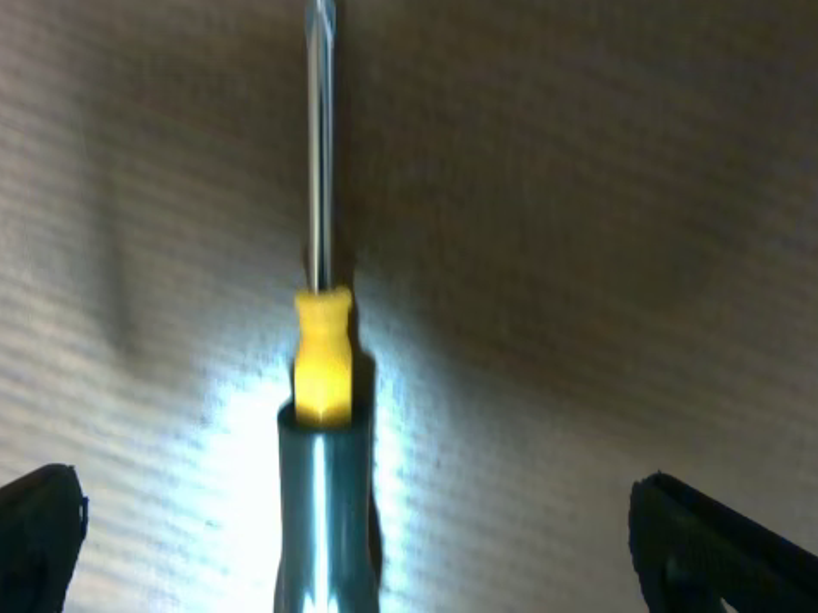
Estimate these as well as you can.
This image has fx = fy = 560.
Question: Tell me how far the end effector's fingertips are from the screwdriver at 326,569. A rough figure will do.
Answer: About 0.03 m.

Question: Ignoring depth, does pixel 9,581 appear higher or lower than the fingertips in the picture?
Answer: Lower.

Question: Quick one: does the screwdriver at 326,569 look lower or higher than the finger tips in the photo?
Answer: Lower.

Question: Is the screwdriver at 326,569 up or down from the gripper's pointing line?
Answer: Down.

